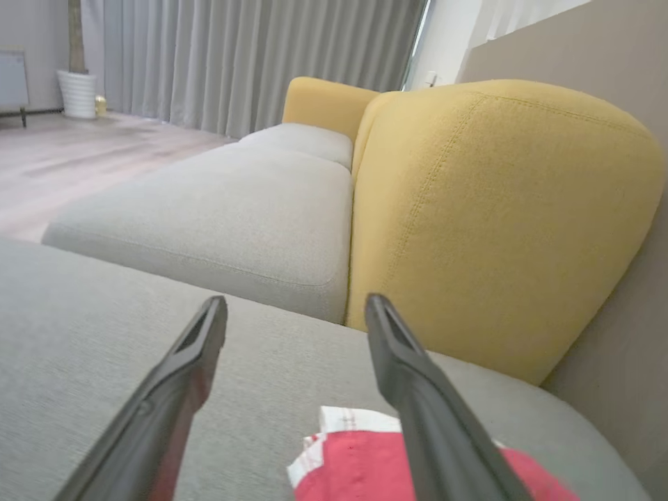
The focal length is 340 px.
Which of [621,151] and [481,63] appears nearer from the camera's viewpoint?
[621,151]

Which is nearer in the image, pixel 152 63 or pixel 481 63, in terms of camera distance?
pixel 481 63

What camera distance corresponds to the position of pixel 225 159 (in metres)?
1.027

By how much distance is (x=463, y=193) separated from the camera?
0.434m

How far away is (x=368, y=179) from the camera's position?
3.066 ft

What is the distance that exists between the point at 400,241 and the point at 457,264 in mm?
78

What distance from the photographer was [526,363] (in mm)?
517

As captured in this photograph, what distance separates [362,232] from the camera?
704 mm

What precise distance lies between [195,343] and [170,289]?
350mm

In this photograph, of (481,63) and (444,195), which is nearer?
(444,195)

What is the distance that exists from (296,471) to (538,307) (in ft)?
1.340

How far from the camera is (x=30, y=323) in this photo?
0.269 m

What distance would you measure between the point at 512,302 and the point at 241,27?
369.3 centimetres

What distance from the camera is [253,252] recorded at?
58.0cm

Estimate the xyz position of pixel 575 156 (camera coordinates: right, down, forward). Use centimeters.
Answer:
(26.4, -10.2, 41.2)

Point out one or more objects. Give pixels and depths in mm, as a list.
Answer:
- yellow backrest (506, 209): 432 mm

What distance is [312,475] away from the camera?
0.186 meters

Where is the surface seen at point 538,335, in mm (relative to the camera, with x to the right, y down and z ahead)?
(281, 118, 496)
